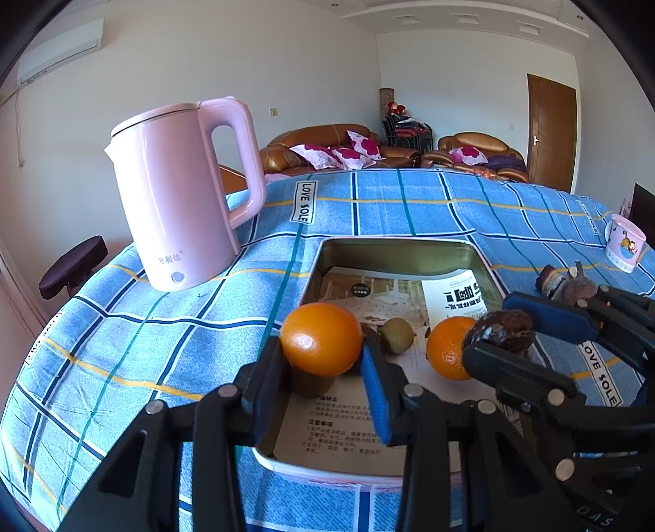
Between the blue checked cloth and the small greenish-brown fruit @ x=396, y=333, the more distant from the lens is the blue checked cloth.
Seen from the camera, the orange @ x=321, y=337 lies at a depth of 4 in.
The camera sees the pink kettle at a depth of 8 in.
